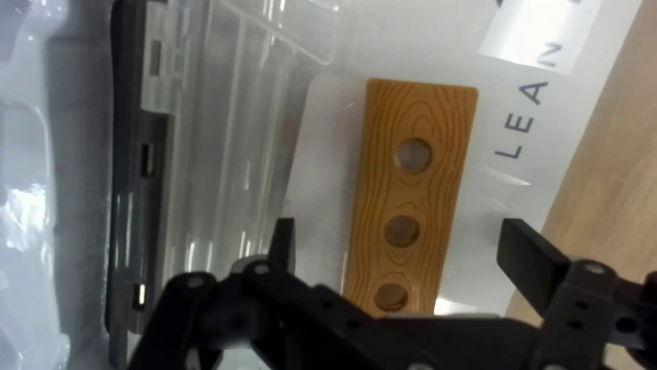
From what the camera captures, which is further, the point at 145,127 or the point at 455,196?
the point at 455,196

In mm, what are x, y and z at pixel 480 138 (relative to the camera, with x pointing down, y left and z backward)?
(-19, -60, -149)

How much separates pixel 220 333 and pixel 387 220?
74 millimetres

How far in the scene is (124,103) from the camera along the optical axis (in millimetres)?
116

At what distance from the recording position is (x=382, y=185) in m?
0.143

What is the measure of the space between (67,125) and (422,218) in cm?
12.4

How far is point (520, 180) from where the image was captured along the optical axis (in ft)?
0.508

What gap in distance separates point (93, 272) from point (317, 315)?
0.333ft

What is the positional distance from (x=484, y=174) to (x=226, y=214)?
0.105 metres

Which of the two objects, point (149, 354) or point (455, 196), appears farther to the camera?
point (455, 196)

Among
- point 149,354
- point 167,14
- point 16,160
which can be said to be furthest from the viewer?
point 16,160

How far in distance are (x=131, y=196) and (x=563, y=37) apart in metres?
0.159

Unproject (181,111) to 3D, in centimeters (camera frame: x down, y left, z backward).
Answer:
(-2.2, 4.4, -11.2)

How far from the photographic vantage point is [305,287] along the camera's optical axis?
3.95 inches

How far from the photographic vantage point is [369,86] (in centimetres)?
13.4

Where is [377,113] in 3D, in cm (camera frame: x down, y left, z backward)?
(-2.7, -1.8, -13.5)

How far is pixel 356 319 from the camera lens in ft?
0.284

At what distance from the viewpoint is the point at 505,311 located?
0.173 m

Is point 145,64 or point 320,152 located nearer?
point 145,64

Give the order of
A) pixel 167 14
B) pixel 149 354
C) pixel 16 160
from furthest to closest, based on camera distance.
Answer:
pixel 16 160 → pixel 167 14 → pixel 149 354

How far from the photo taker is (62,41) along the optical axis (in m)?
0.105

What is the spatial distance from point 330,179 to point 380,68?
0.046 m

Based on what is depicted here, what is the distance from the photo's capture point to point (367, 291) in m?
0.158
